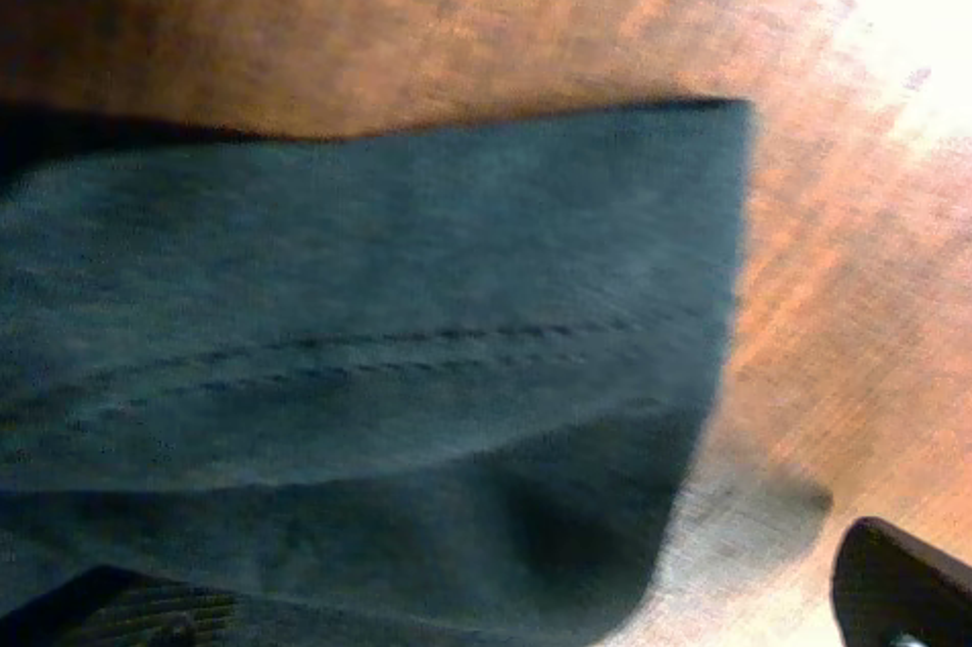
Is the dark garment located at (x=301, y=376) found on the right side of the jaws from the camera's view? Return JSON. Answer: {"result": false}
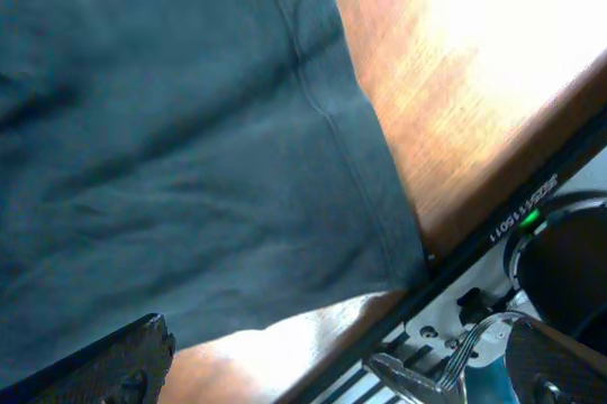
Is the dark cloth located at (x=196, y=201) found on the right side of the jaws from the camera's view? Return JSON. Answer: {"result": false}
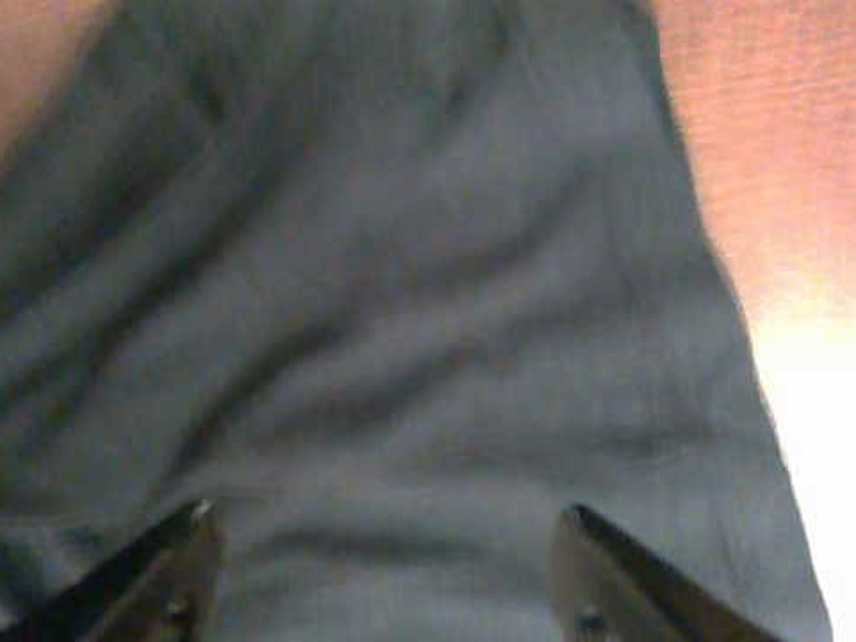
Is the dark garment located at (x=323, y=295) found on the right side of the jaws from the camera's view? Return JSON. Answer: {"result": false}
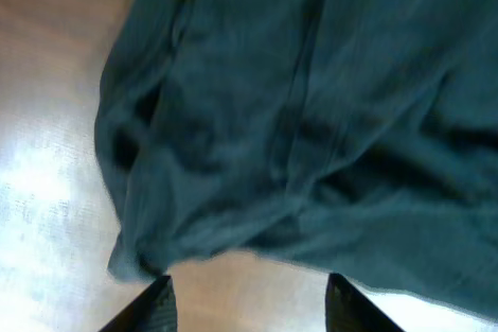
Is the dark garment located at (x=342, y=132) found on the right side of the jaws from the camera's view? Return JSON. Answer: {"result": true}
